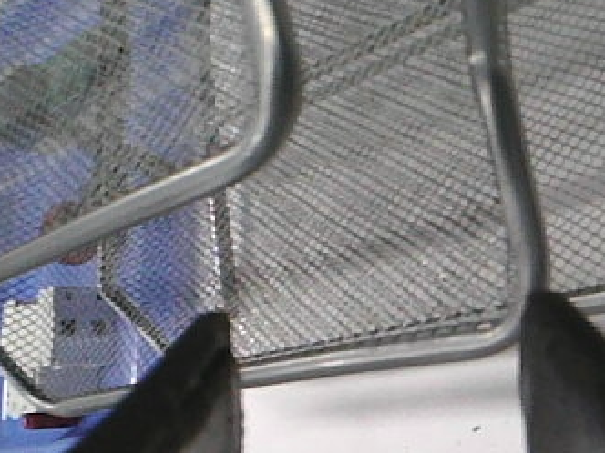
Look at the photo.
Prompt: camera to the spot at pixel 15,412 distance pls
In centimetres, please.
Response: 59.5

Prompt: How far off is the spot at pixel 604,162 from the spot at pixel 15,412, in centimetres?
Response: 44.2

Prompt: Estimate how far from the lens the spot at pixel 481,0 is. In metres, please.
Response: 0.151

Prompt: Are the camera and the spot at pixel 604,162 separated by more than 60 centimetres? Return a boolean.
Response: false

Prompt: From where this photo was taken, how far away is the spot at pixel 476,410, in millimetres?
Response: 307

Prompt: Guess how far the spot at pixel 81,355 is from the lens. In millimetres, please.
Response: 377

